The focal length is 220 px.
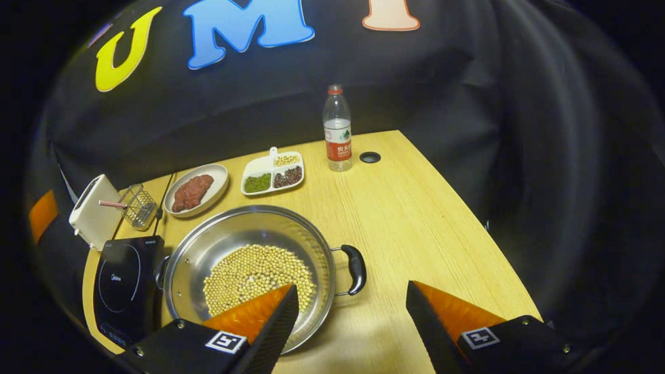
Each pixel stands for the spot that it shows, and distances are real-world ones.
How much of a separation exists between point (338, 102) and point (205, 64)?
398 millimetres

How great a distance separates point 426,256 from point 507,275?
0.509 feet

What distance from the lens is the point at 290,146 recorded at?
65.9 cm

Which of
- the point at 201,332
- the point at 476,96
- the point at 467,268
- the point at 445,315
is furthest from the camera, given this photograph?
the point at 476,96

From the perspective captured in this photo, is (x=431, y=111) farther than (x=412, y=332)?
Yes

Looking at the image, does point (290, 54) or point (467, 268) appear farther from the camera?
point (290, 54)

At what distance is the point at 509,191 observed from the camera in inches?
20.97

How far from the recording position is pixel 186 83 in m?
0.44

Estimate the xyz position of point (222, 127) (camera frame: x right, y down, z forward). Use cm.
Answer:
(-32.9, -20.2, 57.1)

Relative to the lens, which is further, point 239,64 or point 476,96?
point 476,96

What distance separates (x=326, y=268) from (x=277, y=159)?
40.5cm

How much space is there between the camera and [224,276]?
1.023ft

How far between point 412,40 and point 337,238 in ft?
2.03

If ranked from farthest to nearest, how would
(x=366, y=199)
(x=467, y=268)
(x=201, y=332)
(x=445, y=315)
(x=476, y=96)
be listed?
(x=476, y=96) > (x=366, y=199) > (x=467, y=268) > (x=445, y=315) > (x=201, y=332)

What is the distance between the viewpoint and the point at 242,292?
29.0cm

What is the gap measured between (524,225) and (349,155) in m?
0.59

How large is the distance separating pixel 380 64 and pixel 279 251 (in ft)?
1.91

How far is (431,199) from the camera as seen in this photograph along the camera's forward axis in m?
0.41

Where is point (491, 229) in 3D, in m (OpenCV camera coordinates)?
(0.589, 0.174, 0.637)

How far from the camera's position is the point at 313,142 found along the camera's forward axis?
66.5 centimetres

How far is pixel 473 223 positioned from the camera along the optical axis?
0.34 m

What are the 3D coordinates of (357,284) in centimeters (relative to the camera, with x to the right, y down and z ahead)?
(2.8, 13.1, 23.4)

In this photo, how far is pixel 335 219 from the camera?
40.2cm
